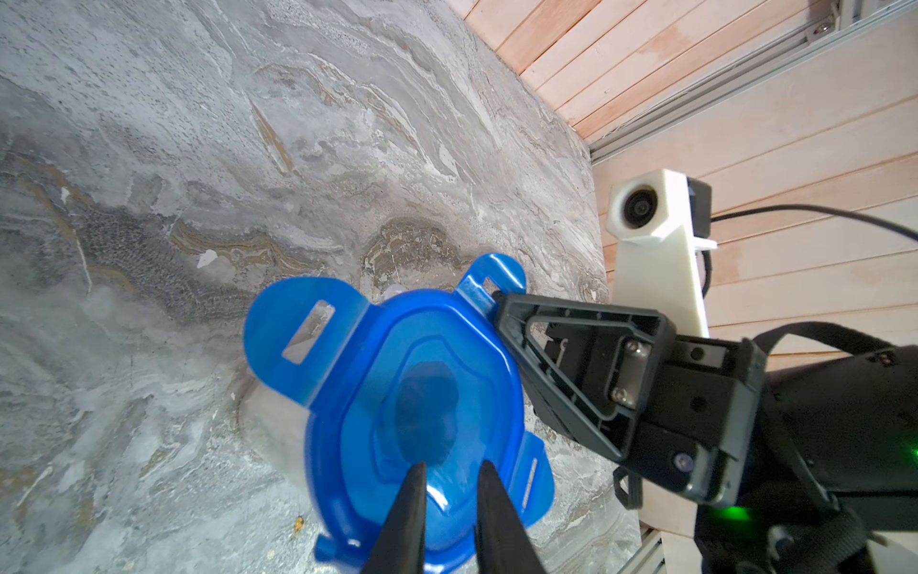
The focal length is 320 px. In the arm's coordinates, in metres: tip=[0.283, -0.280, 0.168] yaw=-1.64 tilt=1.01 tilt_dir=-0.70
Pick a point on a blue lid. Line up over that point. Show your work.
Blue lid: at (387, 415)
Where the gripper would land: (436, 472)
Offset right in the picture ≈ -0.017 m
Offset up in the picture ≈ 0.017 m
Picture right, in the arm's axes = (cos(yaw), sin(yaw)) = (cos(-1.64), sin(-1.64)) = (-0.069, -0.998)
Picture up, in the arm's axes = (-sin(yaw), cos(yaw)) = (0.998, -0.069)
Move = offset right * picture right + offset up * picture up = -0.017 * (-0.069, -0.998) + 0.017 * (0.998, -0.069) = (0.018, 0.016) m
Target = tip + move = (0.283, -0.280) + (0.018, 0.016) = (0.301, -0.264) m
Length of the move = sqrt(0.018^2 + 0.016^2) = 0.024 m
Already lined up (within 0.02 m)? 0.024 >= 0.02, so no
